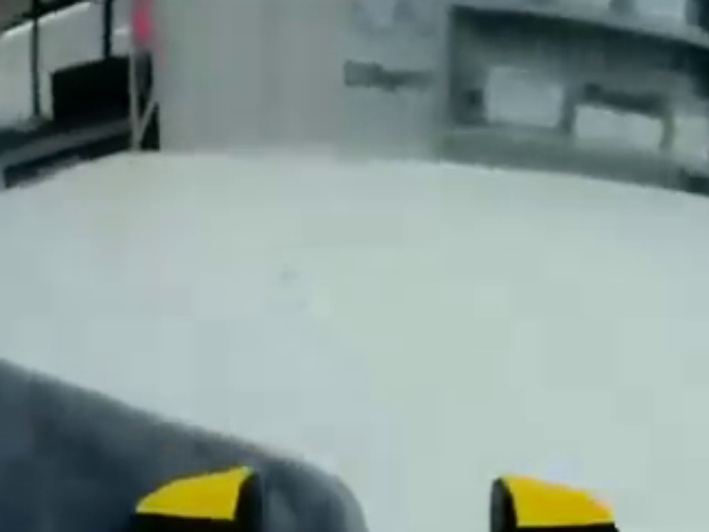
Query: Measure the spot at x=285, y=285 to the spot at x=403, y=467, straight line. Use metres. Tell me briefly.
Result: approx 0.187m
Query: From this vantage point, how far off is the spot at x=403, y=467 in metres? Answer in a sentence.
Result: That's 0.173m.
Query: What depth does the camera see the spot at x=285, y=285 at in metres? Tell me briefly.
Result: Depth: 0.333m.
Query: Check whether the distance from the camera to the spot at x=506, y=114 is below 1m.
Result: No
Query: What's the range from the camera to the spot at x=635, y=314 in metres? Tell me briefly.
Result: 0.287m or so.
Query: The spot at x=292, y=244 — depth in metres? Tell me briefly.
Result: 0.413m or so.
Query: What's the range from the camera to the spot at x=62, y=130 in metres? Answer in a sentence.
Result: The camera is 2.025m from the spot at x=62, y=130.
